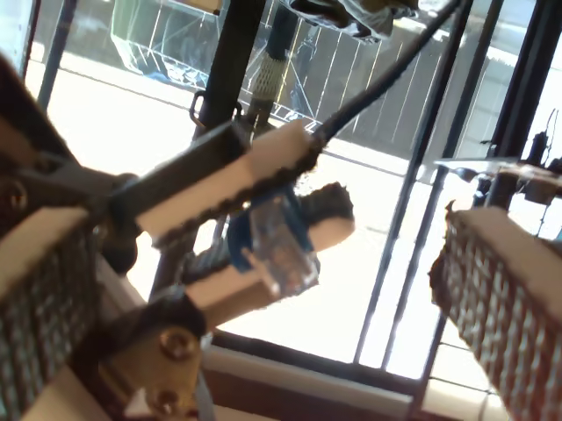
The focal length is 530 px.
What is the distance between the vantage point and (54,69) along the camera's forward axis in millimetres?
2273

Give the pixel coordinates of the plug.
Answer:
(282, 246)

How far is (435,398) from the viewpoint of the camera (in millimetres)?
2293

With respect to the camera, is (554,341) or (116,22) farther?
(116,22)

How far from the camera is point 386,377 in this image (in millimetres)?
2332

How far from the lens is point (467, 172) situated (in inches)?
77.52

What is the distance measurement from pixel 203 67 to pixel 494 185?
1.62 metres

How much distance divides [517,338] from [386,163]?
3023 millimetres

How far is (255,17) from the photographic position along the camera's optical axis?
7.105ft

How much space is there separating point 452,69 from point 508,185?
995 millimetres

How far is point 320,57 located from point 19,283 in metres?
3.00

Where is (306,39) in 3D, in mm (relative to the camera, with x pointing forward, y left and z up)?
(2864, -149, 934)

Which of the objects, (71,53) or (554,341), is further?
(71,53)

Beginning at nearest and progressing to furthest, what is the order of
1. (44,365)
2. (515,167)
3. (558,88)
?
(44,365), (515,167), (558,88)

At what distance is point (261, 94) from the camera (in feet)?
7.98

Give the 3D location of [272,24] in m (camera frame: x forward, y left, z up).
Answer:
(2.359, 0.028, 0.830)

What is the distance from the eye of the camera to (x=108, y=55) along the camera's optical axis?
8.954ft

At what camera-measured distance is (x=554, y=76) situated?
2.02m
